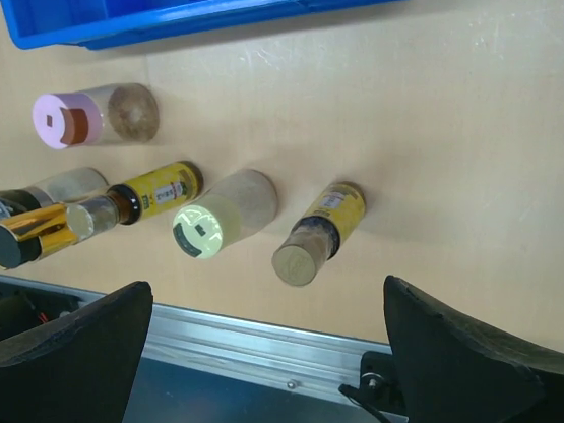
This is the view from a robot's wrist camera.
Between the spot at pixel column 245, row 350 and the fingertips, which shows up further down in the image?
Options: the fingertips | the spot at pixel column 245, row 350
the spot at pixel column 245, row 350
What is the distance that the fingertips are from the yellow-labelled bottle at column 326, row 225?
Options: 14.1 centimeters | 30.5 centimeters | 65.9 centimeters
14.1 centimeters
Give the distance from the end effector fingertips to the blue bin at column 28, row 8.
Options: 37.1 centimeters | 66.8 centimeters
37.1 centimeters
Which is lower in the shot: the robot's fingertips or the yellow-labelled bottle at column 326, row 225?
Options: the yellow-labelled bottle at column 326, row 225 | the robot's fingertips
the robot's fingertips
